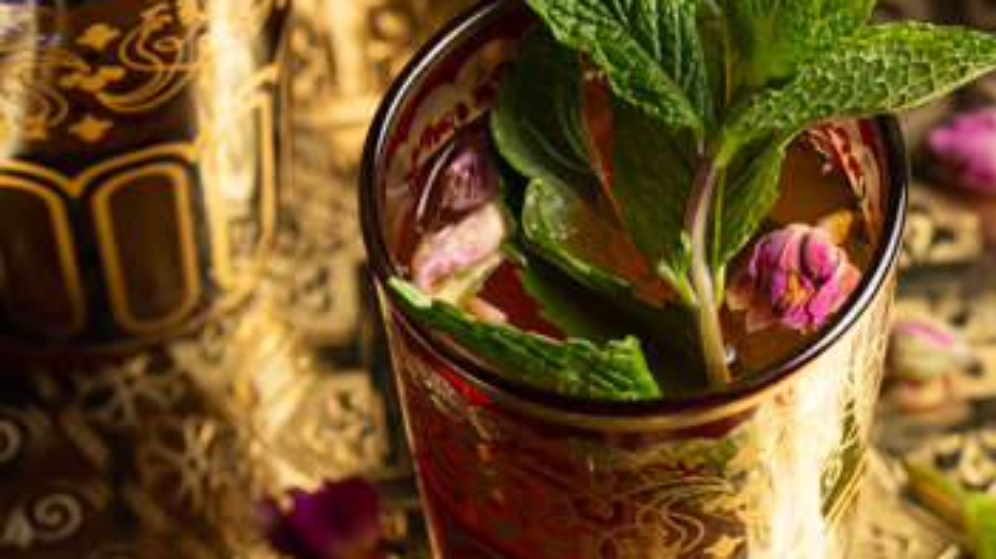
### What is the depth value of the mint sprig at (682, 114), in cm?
38.1 centimetres.

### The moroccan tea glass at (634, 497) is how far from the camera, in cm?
37.8 centimetres.

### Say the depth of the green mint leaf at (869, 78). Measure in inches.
14.8 inches.

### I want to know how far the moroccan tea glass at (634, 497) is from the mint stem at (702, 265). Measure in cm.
2.7 centimetres.

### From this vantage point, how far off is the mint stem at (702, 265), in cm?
38.4 centimetres.

